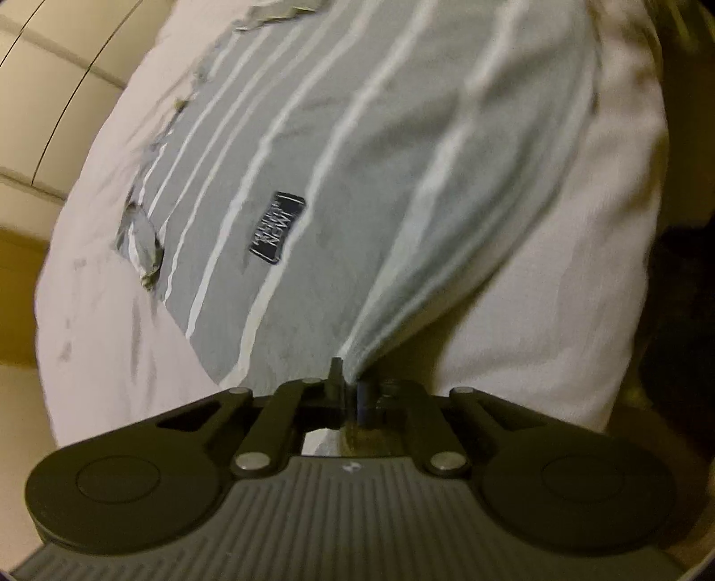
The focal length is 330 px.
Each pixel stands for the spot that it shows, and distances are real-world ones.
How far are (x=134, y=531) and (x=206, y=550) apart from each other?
13 mm

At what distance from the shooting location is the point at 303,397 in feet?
0.308

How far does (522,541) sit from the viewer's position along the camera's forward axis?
3.5 centimetres

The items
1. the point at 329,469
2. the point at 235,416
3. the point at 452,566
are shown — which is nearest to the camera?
the point at 452,566

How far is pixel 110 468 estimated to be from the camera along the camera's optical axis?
1.80 inches

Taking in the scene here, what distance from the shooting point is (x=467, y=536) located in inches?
1.53

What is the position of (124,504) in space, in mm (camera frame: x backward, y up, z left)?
(-39, -37, 40)

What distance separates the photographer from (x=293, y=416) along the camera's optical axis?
80 mm

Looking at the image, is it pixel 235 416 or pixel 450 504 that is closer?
pixel 450 504

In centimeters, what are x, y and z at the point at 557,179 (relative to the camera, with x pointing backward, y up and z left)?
(-13.8, 5.6, -10.0)

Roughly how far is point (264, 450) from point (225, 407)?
0.024 metres

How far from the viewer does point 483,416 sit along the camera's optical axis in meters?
0.074

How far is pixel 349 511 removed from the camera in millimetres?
46

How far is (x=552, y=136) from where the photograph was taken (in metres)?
0.138

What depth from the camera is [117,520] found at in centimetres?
3.5

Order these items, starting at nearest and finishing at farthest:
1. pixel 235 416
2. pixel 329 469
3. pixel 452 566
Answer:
pixel 452 566, pixel 329 469, pixel 235 416

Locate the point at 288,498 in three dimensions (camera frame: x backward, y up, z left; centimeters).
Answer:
(-4.9, -3.5, 1.2)

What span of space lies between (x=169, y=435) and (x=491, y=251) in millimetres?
144

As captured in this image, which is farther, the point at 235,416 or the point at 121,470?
the point at 235,416

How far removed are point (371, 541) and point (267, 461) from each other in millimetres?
27

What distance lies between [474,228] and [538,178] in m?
0.044

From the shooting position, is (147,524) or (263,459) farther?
(263,459)

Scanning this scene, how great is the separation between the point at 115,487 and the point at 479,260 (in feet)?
0.509
